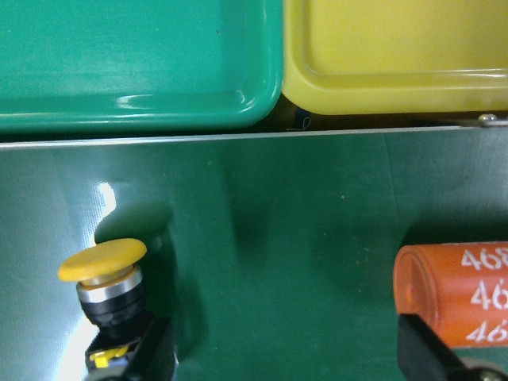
**Question:** Does the yellow button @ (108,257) lie within 1 inch of the gripper's line of approach?
**Answer:** nope

**Question:** If the orange cylinder were picked up and set down at the yellow button, which way would it have moved across the image: left or right?
**Answer:** left

